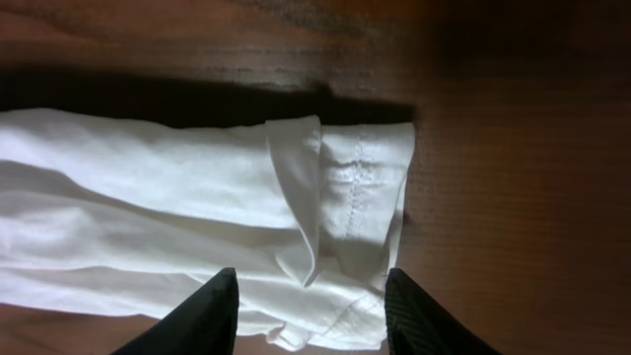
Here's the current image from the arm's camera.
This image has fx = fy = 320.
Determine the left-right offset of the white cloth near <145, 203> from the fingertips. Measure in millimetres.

68 to the left

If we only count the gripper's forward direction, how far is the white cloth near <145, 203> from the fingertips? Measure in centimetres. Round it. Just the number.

4

